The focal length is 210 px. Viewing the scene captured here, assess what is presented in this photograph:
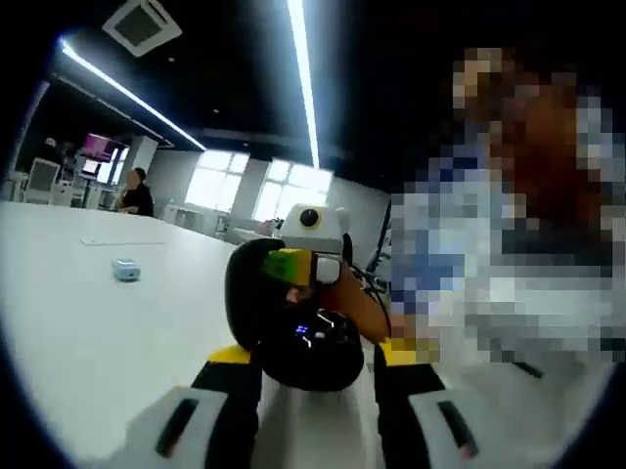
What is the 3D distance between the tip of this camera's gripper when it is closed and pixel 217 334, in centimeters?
14.7

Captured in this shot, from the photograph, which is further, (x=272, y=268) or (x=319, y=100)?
(x=319, y=100)

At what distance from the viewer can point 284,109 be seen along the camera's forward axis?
261.6 centimetres

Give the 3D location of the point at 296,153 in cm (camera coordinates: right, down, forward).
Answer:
(-44.7, -204.5, 415.8)

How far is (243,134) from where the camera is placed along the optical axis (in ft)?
11.788

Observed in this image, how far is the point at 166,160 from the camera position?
168.01 inches

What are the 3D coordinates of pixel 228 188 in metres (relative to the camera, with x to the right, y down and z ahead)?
(-2.175, -1.459, 4.571)

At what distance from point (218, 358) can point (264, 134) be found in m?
4.218

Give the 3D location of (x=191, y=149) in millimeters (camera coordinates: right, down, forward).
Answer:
(-3455, -2707, 4407)

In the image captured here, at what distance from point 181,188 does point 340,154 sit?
13.246 feet

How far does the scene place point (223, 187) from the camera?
14.945 feet

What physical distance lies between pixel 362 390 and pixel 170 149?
6.594 m

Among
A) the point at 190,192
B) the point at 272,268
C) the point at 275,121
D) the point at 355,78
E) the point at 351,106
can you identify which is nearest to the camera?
the point at 272,268

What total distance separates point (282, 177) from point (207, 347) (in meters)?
4.863

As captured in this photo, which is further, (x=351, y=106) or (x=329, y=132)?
(x=329, y=132)

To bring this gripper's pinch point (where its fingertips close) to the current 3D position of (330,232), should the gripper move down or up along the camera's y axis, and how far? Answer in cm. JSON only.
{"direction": "up", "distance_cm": 6.9}

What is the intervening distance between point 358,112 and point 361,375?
300.0cm

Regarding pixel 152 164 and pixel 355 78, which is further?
pixel 152 164

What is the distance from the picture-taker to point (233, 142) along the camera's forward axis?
3985 millimetres

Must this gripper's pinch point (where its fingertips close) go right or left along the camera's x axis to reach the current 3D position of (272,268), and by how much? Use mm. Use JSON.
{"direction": "left", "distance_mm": 21}

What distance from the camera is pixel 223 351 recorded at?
0.090 meters

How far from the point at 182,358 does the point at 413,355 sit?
0.186 meters

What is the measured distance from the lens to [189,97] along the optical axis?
7.367 feet

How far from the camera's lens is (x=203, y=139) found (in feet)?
12.843

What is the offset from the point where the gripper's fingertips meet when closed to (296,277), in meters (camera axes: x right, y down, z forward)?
(-0.010, -0.032, 0.006)

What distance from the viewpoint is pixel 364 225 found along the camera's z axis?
4615 millimetres

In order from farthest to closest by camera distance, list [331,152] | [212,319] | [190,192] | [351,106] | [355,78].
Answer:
[190,192] → [331,152] → [351,106] → [355,78] → [212,319]
